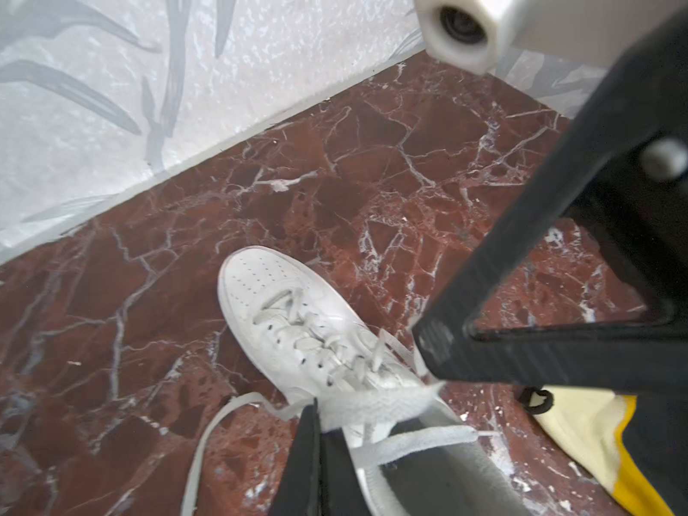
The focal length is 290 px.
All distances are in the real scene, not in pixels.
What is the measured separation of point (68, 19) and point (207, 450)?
392mm

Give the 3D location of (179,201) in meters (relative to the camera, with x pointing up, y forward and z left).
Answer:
(0.068, 0.355, 0.213)

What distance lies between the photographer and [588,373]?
6.8 cm

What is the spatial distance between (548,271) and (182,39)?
491mm

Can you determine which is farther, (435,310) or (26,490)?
(26,490)

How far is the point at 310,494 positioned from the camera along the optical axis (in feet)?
0.20

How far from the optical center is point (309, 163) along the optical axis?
40.3 centimetres

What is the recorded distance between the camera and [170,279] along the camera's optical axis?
305mm

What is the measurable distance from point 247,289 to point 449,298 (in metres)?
0.19

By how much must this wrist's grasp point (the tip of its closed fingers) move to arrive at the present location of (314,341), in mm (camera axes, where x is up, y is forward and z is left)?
(-3, 104, 12)

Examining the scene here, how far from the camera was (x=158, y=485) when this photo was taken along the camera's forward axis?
22.2cm

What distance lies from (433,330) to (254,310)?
17.3cm

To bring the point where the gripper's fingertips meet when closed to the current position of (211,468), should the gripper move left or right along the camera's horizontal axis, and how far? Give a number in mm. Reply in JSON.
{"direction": "left", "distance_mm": 101}

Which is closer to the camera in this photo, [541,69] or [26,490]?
[26,490]

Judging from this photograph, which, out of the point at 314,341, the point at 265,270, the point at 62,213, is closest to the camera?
the point at 314,341

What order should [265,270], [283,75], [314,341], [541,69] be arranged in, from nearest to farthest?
1. [314,341]
2. [265,270]
3. [283,75]
4. [541,69]

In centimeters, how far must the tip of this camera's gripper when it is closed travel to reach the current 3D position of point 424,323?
4.6

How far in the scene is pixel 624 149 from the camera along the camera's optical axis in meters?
0.06

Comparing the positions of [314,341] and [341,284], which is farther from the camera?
[341,284]

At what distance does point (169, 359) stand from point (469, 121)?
0.51 meters

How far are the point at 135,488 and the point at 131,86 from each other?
1.254 ft

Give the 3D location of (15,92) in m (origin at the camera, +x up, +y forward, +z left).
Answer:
(0.151, 0.256, 0.321)

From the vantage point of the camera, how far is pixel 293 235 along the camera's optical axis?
34.4 cm

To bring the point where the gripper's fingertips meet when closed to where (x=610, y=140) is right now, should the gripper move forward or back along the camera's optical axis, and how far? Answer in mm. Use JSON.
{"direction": "back", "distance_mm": 32}

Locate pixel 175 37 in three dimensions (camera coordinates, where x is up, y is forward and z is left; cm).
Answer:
(23.9, 32.0, 19.6)

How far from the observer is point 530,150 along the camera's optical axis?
17.55 inches

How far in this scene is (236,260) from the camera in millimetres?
264
